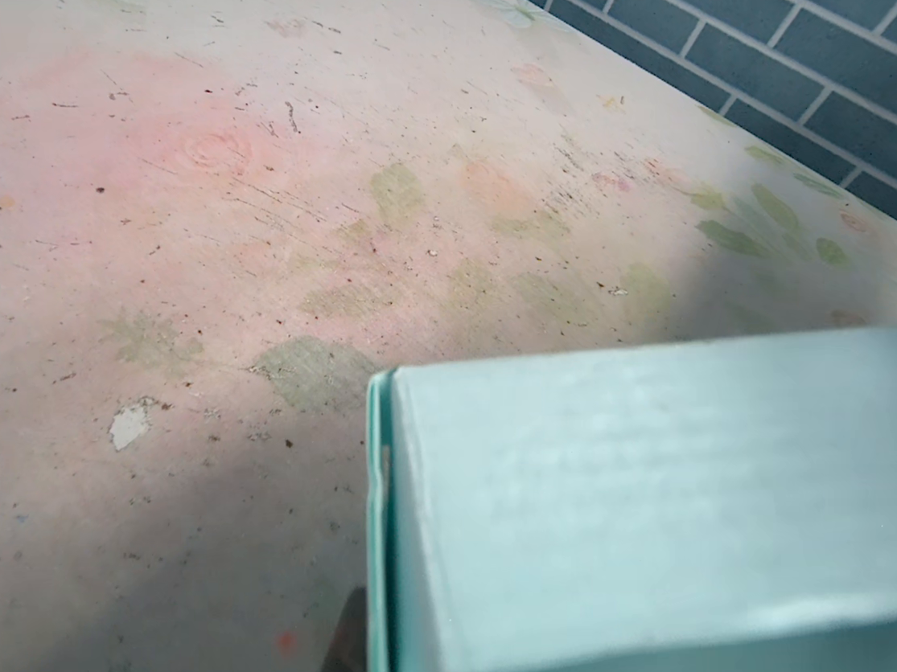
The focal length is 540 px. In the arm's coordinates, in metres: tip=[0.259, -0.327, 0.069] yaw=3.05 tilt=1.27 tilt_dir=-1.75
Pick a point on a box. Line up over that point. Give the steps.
Box: at (728, 480)
Where the gripper would land: (387, 610)
Offset right in the image ≈ 0.030 m
Offset up in the image ≈ 0.001 m
Image right, in the arm's axes = (cos(yaw), sin(yaw)) = (cos(3.05), sin(3.05)) = (-0.996, 0.091)
Image up, in the arm's axes = (-sin(yaw), cos(yaw)) = (-0.091, -0.996)
Move = offset right · image right + offset up · image up = 0.030 · (-0.996, 0.091) + 0.001 · (-0.091, -0.996) = (-0.030, 0.002) m
New position = tip + move = (0.259, -0.327) + (-0.030, 0.002) = (0.229, -0.325) m
Length of the move = √((-0.030)² + 0.002²) = 0.030 m
Lined up to begin with (within 0.02 m)? 0.030 ≥ 0.02, so no
